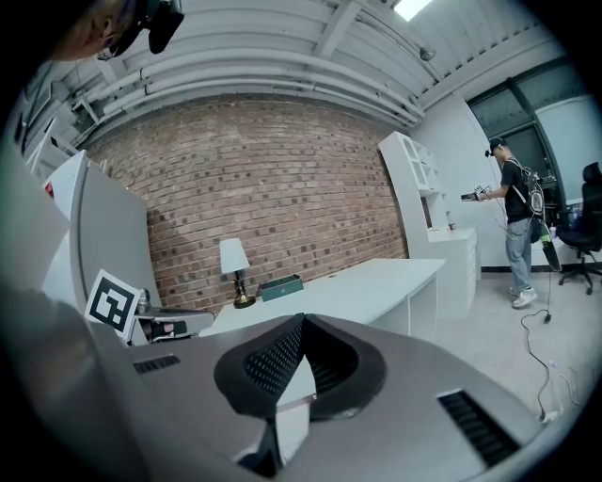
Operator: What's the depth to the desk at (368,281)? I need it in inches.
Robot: 28.9 inches
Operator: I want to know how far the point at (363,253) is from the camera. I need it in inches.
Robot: 48.7 inches
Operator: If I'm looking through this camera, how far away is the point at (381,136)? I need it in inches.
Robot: 62.0 inches
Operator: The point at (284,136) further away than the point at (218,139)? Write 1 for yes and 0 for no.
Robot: 1
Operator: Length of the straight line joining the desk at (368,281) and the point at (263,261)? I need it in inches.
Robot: 26.4 inches
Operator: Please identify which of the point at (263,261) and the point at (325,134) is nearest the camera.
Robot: The point at (263,261)
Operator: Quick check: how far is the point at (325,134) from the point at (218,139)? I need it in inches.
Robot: 39.4 inches
